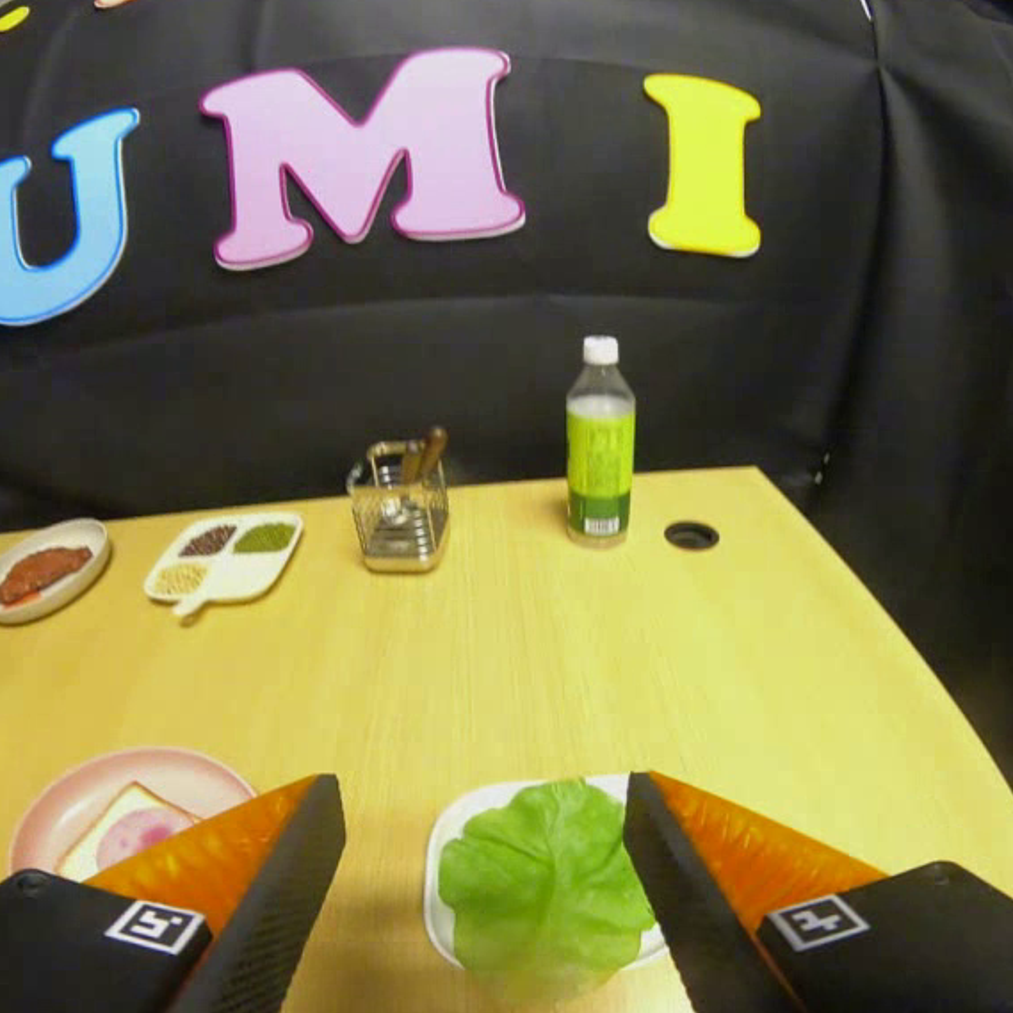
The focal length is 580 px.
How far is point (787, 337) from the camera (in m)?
0.703
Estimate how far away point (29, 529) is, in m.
0.731
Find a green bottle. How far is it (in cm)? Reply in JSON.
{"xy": [600, 442], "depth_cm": 50.3}
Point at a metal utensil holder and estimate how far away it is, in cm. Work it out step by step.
Position in the image: (397, 510)
Opposite edges: (351, 505), (445, 505)
Size in pixels = 445 - 351 = 94 px
Actual size ≈ 9.0 cm
Depth = focal length × actual size / size in pixels = 580 × 9.0 / 94 = 55.5 cm
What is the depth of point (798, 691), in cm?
37.4
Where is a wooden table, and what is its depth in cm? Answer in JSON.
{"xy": [495, 670], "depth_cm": 42.7}
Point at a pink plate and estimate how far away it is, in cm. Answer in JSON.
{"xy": [86, 800], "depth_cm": 28.6}
